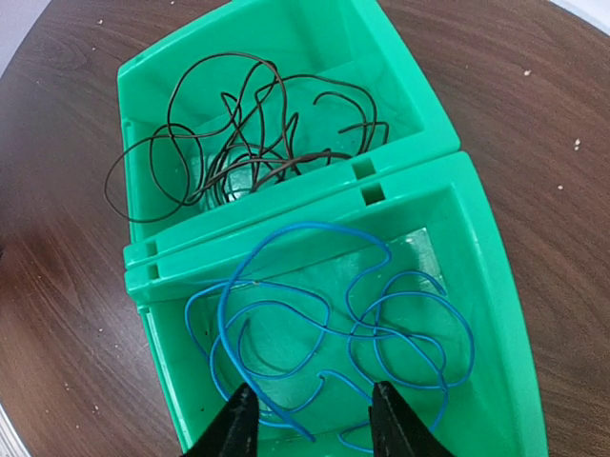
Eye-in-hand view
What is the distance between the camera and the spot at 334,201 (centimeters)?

approx. 10.4cm

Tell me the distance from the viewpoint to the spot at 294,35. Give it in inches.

approx. 6.4in

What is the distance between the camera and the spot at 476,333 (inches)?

approx. 5.0in

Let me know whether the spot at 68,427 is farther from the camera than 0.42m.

no

